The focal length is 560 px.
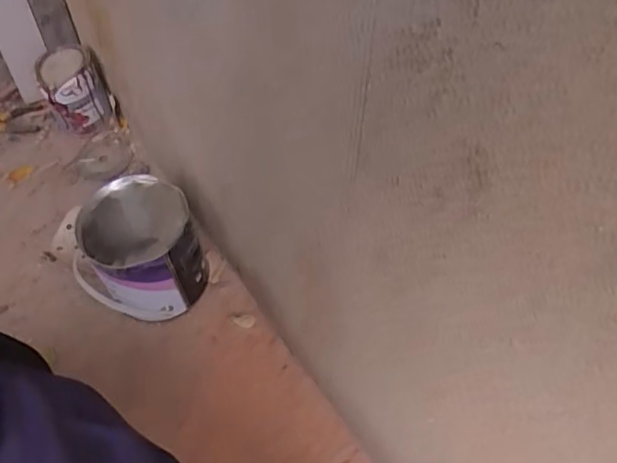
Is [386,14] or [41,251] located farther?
[41,251]

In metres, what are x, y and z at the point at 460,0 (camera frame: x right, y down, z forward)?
(0.065, -0.099, 0.246)

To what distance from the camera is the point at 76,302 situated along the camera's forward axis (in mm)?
821

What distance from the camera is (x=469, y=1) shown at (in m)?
0.24

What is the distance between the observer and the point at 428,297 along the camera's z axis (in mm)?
380

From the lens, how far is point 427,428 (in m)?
0.48

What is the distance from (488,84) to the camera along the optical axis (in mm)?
253

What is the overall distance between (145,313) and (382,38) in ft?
1.93

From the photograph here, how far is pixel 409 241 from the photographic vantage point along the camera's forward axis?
370 mm

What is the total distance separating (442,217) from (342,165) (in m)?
0.10

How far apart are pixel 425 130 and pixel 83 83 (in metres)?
0.83

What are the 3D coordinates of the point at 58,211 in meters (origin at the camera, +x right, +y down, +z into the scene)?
(-0.429, -0.034, 0.931)

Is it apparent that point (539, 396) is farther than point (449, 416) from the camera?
No

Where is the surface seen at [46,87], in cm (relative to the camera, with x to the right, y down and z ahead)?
(-46.4, -25.6, 95.9)

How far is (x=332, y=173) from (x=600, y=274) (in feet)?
0.68

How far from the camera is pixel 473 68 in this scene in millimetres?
257

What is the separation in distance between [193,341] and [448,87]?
0.61m

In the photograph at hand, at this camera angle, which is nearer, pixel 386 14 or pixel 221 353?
pixel 386 14

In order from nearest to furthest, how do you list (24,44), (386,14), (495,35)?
(495,35), (386,14), (24,44)

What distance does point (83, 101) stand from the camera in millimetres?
994

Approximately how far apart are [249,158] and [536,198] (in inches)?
12.77

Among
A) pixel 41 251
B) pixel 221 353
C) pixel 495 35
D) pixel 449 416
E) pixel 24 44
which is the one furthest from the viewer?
pixel 24 44

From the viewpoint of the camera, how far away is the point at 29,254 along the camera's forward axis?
2.891 ft
